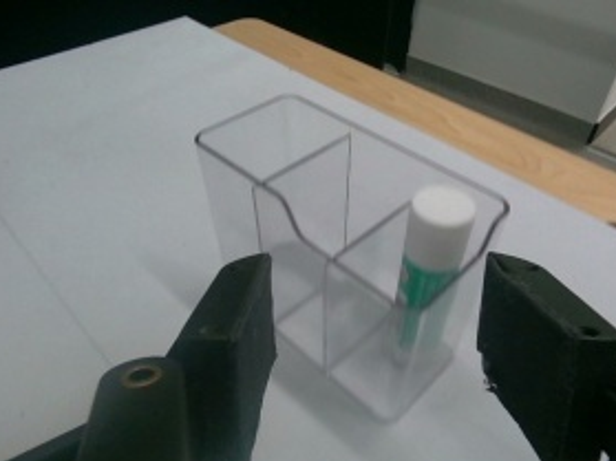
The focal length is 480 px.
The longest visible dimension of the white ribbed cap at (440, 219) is 1.3 inches.
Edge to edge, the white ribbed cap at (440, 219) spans 0.9 inches.
